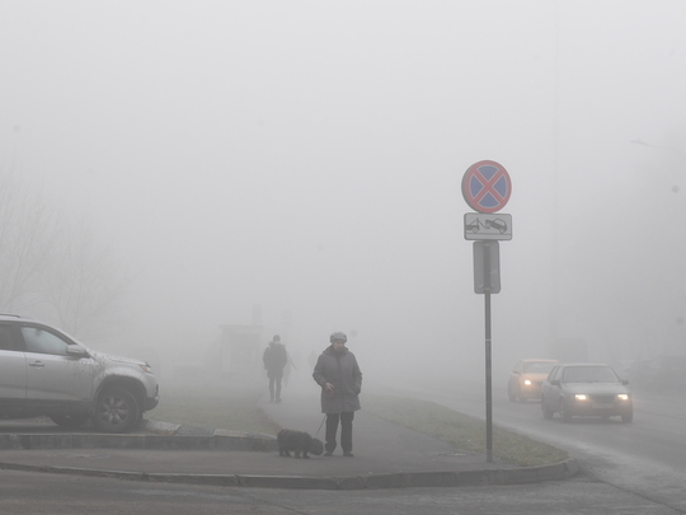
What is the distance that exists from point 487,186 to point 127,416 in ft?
22.2

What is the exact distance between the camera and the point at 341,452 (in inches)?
518

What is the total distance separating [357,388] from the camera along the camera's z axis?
42.1 feet

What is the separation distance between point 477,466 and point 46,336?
7.16 metres

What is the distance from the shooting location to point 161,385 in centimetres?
4081

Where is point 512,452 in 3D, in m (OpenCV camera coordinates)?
(2.25, 2.57, 12.93)

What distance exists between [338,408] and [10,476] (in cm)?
449

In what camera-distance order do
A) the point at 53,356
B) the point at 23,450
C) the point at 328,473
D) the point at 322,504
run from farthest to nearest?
the point at 53,356, the point at 23,450, the point at 328,473, the point at 322,504

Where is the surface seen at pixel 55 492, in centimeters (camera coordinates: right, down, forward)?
(-248, 202, 842)

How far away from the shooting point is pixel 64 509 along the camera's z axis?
757 centimetres

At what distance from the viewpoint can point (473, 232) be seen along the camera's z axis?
478 inches

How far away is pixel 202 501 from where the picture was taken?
8411 mm

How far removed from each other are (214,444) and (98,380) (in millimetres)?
2827

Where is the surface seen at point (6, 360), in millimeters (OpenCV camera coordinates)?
(-4903, 1501, 14277)

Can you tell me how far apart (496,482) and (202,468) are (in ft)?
10.5

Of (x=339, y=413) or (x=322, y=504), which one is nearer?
(x=322, y=504)

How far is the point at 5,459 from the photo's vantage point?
10773 mm

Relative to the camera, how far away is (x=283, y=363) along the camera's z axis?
2605 centimetres

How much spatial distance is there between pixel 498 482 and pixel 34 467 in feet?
16.1

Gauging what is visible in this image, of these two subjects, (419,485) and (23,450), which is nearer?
(419,485)

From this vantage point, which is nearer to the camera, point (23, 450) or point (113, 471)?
point (113, 471)

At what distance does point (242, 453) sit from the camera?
12677 millimetres

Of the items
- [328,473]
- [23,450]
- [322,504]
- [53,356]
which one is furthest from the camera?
[53,356]
